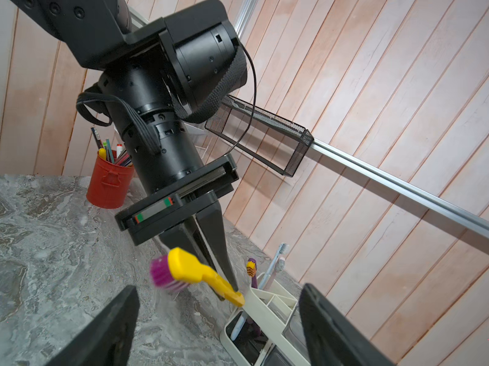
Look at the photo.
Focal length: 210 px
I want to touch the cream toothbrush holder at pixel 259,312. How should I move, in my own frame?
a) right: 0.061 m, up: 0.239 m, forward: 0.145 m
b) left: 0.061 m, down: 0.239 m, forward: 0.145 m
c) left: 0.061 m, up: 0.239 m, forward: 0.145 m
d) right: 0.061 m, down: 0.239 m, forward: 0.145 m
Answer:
d) right: 0.061 m, down: 0.239 m, forward: 0.145 m
